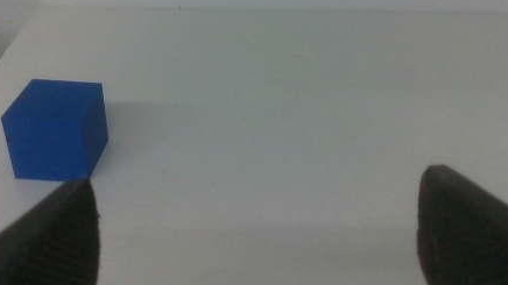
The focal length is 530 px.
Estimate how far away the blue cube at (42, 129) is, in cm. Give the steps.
Real span ≈ 7.1 cm
Endpoints: (3, 127), (107, 133)
Span in the image = √((107 - 3)² + (133 - 127)²) = 104 px
Depth = focal length × real span / span in the image = 530 × 7.1 / 104 = 36.2 cm
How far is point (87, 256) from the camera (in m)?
0.110
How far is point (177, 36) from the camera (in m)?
0.574
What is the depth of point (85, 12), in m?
0.629
